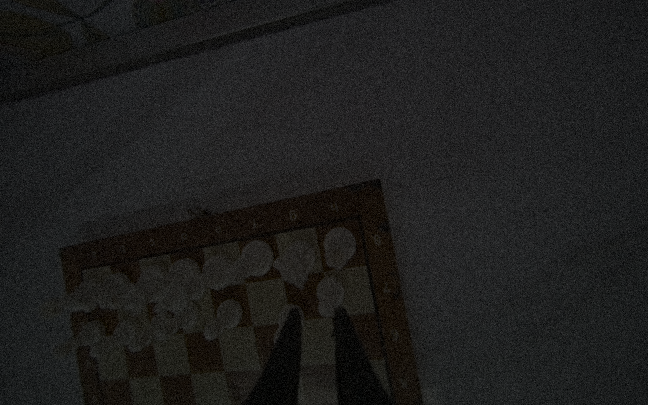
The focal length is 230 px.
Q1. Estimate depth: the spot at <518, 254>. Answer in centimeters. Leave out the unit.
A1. 12.9

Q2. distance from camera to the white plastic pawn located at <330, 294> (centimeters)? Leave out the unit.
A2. 12.7

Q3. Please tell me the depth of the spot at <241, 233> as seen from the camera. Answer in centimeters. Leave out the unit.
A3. 14.2

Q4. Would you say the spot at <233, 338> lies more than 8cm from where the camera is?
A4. yes

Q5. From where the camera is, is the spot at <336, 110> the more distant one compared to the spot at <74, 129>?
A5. no

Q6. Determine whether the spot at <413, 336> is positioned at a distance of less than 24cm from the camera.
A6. yes

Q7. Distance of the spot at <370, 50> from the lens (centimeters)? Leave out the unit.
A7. 14.1

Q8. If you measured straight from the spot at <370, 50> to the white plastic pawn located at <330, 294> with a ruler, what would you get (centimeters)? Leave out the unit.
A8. 13.9

